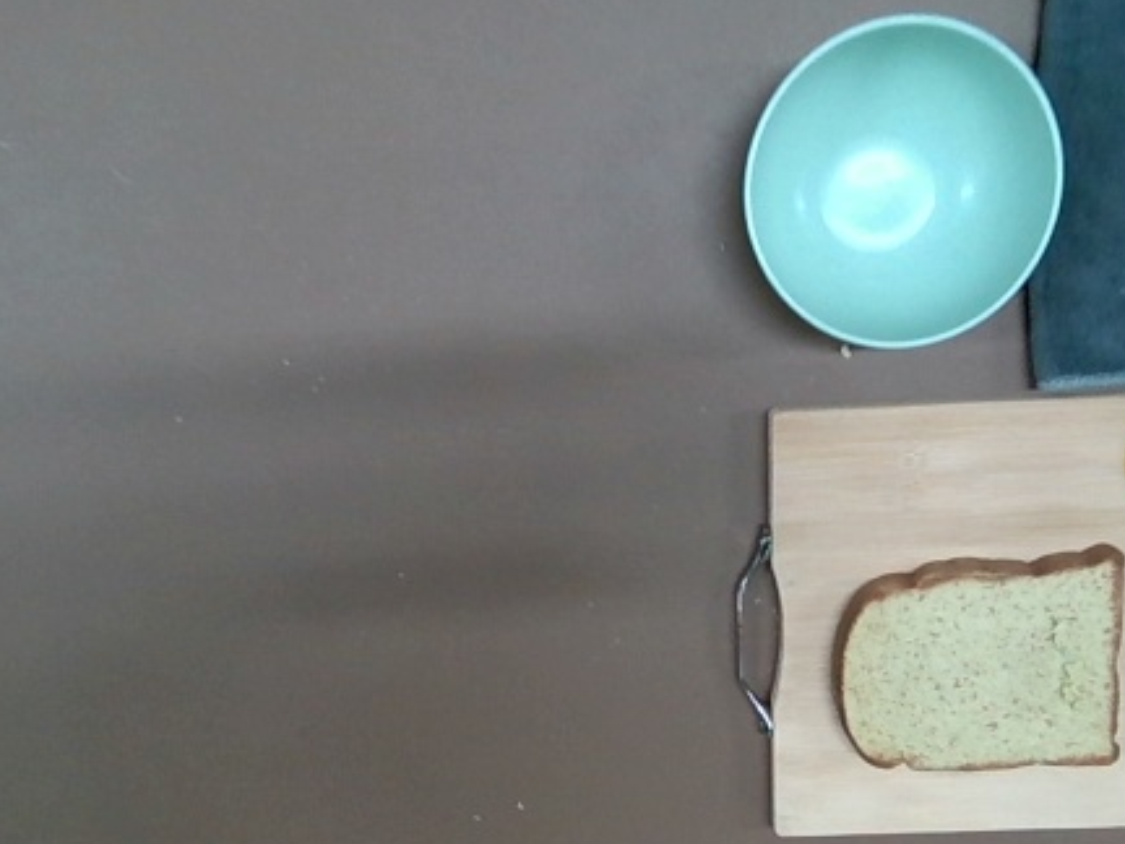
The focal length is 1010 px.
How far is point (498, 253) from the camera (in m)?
0.481
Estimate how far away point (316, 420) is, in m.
0.506
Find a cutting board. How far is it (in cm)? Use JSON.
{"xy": [878, 488], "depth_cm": 50.1}
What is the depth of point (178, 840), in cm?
57.8
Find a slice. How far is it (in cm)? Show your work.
Pixel: (977, 662)
Endpoints: (834, 666), (1118, 654)
Apparent span = sqrt((1118 - 834)^2 + (666 - 654)^2) = 284 px
Actual span: about 14.3 cm
Depth = focal length * actual span / apparent span = 1010 * 14.3 / 284 = 50.9 cm
